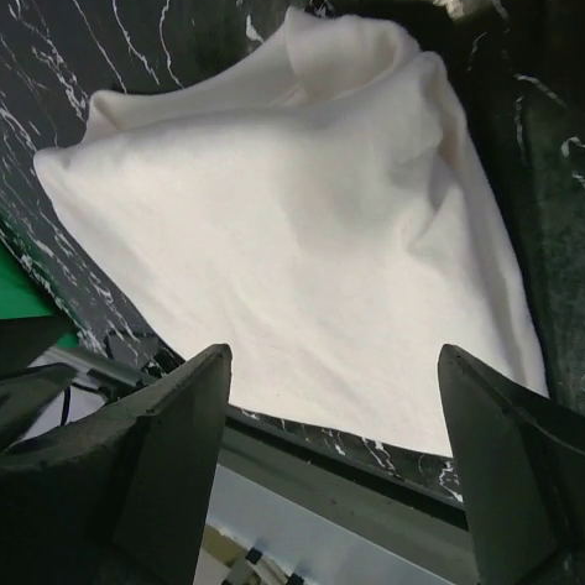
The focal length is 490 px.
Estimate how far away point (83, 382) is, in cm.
69.2
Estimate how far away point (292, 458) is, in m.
0.476
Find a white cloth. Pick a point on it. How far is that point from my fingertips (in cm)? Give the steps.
Where the fingertips would meet: at (333, 356), depth ≈ 14.9 cm
White cloth: at (365, 208), depth ≈ 15.1 cm
Ahead = object depth - fingertip depth = 15.1 - 14.9 = 0.2 cm
Right of the fingertips ≈ 1.0 cm
Down from the fingertips ≈ -4.6 cm
Straight-line distance = √(ahead² + right² + down²) = √(0.2² + 1.0² + (-4.6)²) = 4.7 cm
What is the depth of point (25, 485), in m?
0.053
